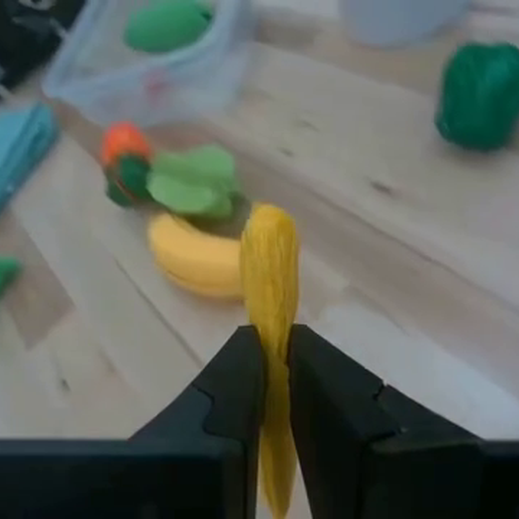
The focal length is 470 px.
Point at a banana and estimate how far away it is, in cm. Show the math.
Position in the image: (195, 254)
Edge pixels: (184, 287), (205, 232)
Apparent size = √((205 - 184)² + (287 - 232)²) = 59 px
True size ≈ 3.5 cm
Distance from the camera = focal length × true size / apparent size = 470 × 3.5 / 59 = 27.9 cm
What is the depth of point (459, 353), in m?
0.212
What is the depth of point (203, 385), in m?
0.074
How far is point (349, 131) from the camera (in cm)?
31.2
